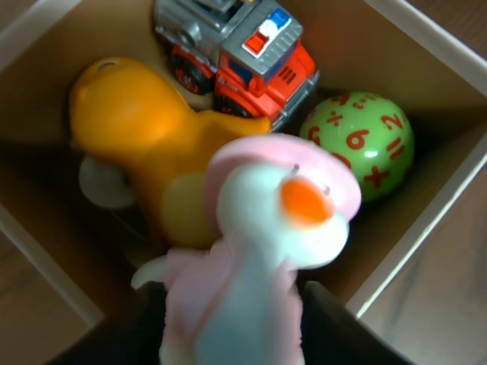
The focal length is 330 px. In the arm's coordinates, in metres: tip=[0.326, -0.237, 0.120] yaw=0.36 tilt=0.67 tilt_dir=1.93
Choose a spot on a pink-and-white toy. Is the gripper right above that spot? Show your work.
Pink-and-white toy: at (283, 199)
Where the gripper would land: (223, 273)
Offset right in the image ≈ 0.022 m
Offset up in the image ≈ 0.033 m
Image right, in the arm's axes = (cos(yaw), sin(yaw)) = (cos(0.36), sin(0.36)) = (0.936, 0.352)
Image up, in the arm's axes = (-sin(yaw), cos(yaw)) = (-0.352, 0.936)
Move = offset right * image right + offset up * image up = 0.022 * (0.936, 0.352) + 0.033 * (-0.352, 0.936) = (0.009, 0.039) m
New position = tip + move = (0.326, -0.237) + (0.009, 0.039) = (0.335, -0.198) m
Length of the move = sqrt(0.009^2 + 0.039^2) = 0.040 m
Lined up (within 0.02 m)? 0.040 >= 0.02, so no
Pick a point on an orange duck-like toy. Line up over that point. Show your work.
Orange duck-like toy: at (139, 131)
Where the gripper would land: (223, 273)
Offset right in the image ≈ -0.044 m
Offset up in the image ≈ 0.073 m
Image right, in the arm's axes = (cos(yaw), sin(yaw)) = (cos(0.36), sin(0.36)) = (0.936, 0.352)
Image up, in the arm's axes = (-sin(yaw), cos(yaw)) = (-0.352, 0.936)
Move = offset right * image right + offset up * image up = -0.044 * (0.936, 0.352) + 0.073 * (-0.352, 0.936) = (-0.067, 0.053) m
New position = tip + move = (0.326, -0.237) + (-0.067, 0.053) = (0.259, -0.184) m
Length of the move = sqrt((-0.067)^2 + 0.053^2) = 0.085 m
Lined up before moving (within 0.02 m)? 0.085 >= 0.02, so no
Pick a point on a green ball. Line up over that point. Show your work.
Green ball: at (356, 125)
Where the gripper would land: (223, 273)
Offset right in the image ≈ 0.070 m
Offset up in the image ≈ 0.081 m
Image right, in the arm's axes = (cos(yaw), sin(yaw)) = (cos(0.36), sin(0.36)) = (0.936, 0.352)
Image up, in the arm's axes = (-sin(yaw), cos(yaw)) = (-0.352, 0.936)
Move = offset right * image right + offset up * image up = 0.070 * (0.936, 0.352) + 0.081 * (-0.352, 0.936) = (0.037, 0.100) m
New position = tip + move = (0.326, -0.237) + (0.037, 0.100) = (0.363, -0.137) m
Length of the move = sqrt(0.037^2 + 0.100^2) = 0.107 m
Lined up before moving (within 0.02 m)? 0.107 >= 0.02, so no
